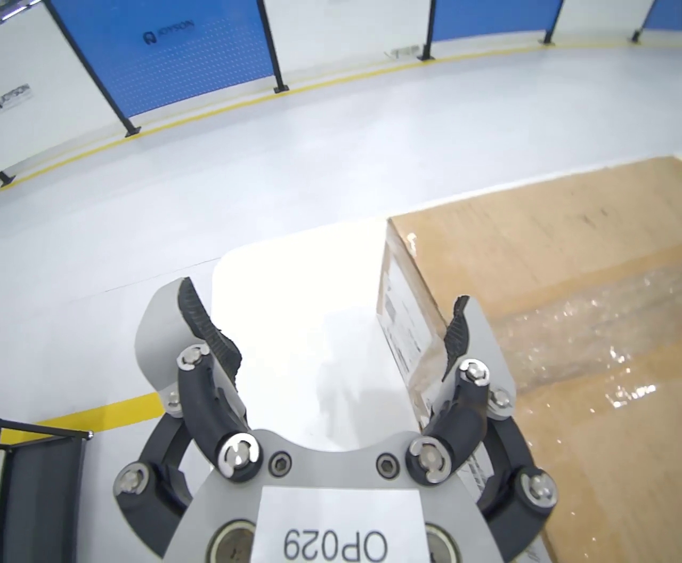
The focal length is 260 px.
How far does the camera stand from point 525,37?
2.386m

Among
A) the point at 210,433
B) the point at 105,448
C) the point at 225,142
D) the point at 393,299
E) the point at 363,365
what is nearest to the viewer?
the point at 210,433

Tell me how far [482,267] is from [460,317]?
7.6 cm

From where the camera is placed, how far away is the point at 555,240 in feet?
0.551

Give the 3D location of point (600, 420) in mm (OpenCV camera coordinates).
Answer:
(134, 66, 114)

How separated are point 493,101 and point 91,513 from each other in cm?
313.3

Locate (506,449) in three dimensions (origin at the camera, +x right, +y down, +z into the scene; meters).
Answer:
(0.052, 0.048, 0.072)

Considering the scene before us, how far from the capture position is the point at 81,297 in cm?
125.5

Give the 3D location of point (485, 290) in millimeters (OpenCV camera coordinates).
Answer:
(93, 2, 151)

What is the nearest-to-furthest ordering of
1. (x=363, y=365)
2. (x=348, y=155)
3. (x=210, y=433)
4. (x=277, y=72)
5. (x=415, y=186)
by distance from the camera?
(x=210, y=433) < (x=363, y=365) < (x=415, y=186) < (x=348, y=155) < (x=277, y=72)

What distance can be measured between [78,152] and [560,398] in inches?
133.63

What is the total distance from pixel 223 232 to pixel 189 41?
177.5 cm

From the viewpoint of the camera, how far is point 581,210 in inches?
7.12

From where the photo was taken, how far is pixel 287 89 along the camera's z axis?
228.5cm

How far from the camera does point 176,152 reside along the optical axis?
6.262 feet

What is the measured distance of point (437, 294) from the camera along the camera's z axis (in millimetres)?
151

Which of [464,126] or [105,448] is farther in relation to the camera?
[464,126]

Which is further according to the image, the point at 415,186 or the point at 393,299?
the point at 415,186

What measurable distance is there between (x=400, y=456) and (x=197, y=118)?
113.54 inches

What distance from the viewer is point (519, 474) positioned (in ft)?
0.213

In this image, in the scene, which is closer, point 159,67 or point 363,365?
point 363,365

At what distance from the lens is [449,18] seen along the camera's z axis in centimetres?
215.0

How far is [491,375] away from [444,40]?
3451 millimetres
